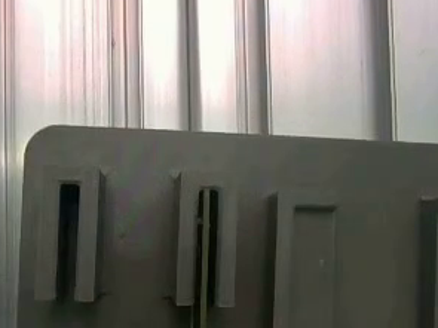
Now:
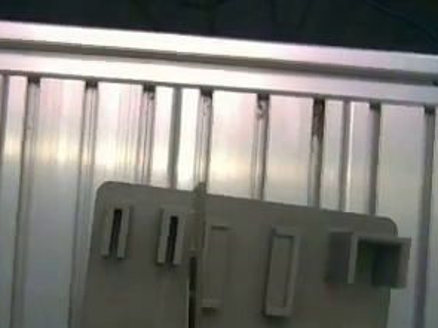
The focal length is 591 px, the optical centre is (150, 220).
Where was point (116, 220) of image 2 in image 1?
[67, 210]
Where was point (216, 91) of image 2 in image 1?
out of view
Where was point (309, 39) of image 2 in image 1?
out of view
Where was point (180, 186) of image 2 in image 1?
[208, 125]
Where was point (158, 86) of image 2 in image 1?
out of view
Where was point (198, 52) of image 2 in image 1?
out of view
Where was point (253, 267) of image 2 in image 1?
[392, 293]
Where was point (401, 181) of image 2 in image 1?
out of view
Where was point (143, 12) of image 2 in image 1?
out of view
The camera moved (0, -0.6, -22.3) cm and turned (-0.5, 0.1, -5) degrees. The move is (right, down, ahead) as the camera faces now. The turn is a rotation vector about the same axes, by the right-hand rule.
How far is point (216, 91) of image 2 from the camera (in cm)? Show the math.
Same point in image 1: out of view, so can't triangulate
Estimated depth ≈ 40.9 cm
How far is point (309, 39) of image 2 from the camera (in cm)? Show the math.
Same point in image 1: out of view, so can't triangulate
Estimated depth ≈ 125.7 cm
